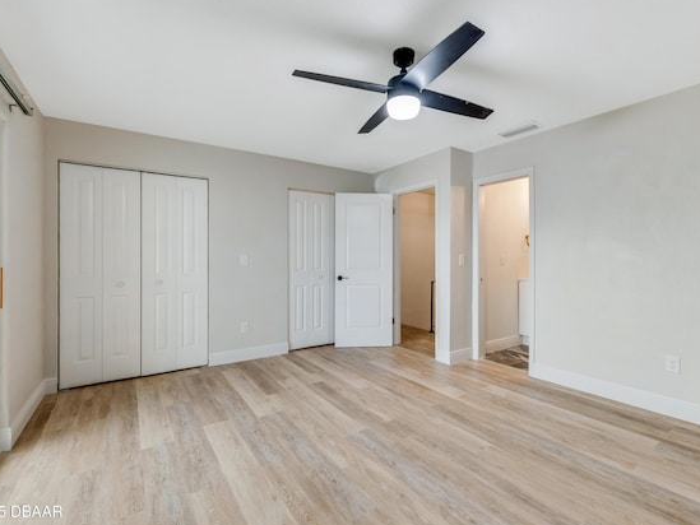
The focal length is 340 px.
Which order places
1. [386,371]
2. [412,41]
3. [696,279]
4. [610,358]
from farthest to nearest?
1. [386,371]
2. [610,358]
3. [696,279]
4. [412,41]

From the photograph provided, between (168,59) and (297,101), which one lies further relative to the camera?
(297,101)

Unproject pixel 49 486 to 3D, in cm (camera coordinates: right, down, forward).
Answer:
(-155, 116, 183)

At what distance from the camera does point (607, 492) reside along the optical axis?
1.63m

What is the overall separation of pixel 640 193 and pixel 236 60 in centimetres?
315

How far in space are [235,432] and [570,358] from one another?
9.55ft

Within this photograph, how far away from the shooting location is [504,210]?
427 cm

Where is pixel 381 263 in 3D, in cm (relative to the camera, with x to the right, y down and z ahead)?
(45, 1, 454)

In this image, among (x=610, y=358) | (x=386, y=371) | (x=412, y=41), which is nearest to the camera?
(x=412, y=41)

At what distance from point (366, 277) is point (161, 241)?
2404 mm

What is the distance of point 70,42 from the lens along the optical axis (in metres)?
2.04

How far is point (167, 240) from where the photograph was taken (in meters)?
3.61

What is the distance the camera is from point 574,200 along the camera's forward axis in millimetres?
2979

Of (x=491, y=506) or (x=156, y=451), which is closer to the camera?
(x=491, y=506)

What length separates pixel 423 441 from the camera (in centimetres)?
216

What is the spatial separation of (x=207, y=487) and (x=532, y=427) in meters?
2.09

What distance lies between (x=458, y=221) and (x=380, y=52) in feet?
7.21

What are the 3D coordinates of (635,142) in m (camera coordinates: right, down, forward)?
(2.30, -0.97, 2.59)

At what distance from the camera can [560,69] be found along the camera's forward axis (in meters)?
2.13

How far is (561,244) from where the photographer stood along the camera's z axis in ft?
10.1

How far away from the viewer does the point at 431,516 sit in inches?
60.1

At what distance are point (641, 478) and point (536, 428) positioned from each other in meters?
0.61

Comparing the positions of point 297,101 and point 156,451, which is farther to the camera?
point 297,101
